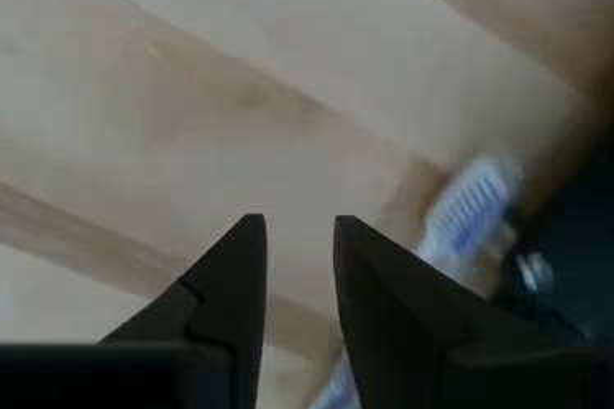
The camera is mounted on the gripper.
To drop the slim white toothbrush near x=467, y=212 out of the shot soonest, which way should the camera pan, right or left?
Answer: Left.
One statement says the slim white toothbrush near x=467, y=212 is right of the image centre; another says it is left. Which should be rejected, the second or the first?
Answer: The second.
